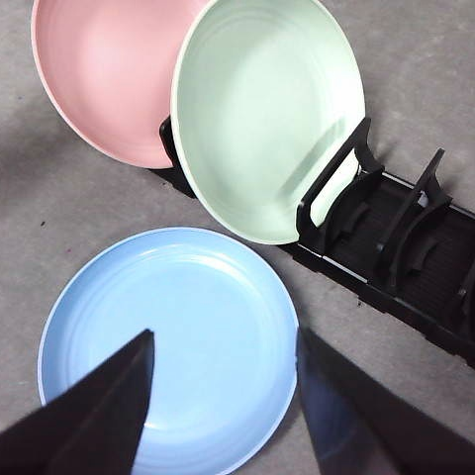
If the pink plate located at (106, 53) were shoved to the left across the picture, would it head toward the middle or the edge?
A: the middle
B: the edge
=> B: the edge
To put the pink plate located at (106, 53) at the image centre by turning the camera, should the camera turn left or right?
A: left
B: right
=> A: left
